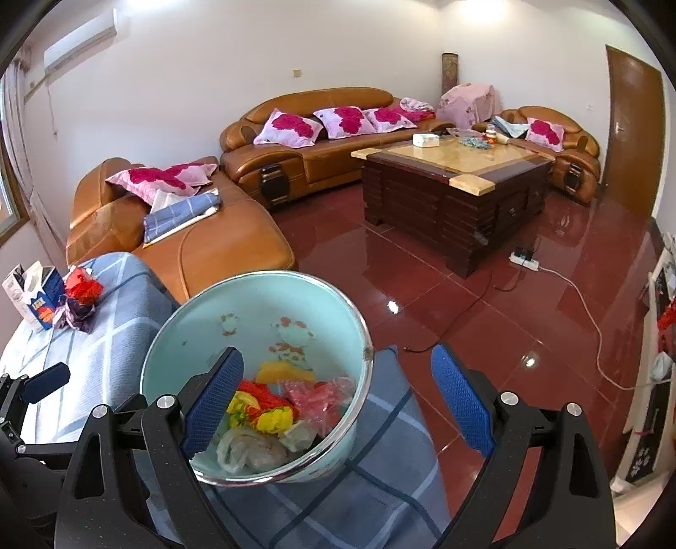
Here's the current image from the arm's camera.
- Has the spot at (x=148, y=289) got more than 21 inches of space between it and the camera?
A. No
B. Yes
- A
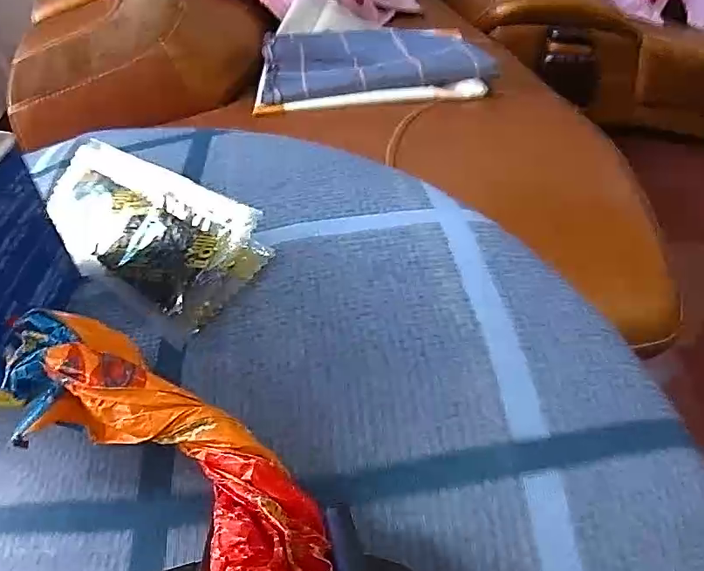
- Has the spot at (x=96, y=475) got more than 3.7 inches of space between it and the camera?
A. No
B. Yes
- B
